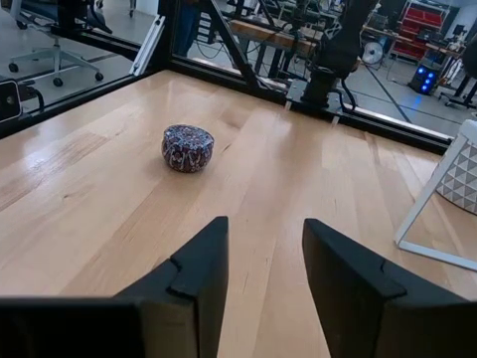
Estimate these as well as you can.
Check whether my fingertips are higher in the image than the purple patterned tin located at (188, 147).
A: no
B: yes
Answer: A
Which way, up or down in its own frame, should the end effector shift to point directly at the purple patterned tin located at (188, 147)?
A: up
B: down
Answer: B
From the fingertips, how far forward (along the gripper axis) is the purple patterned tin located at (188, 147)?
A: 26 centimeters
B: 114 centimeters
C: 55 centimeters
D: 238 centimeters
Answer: A
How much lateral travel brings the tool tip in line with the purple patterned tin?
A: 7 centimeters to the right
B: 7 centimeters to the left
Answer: B
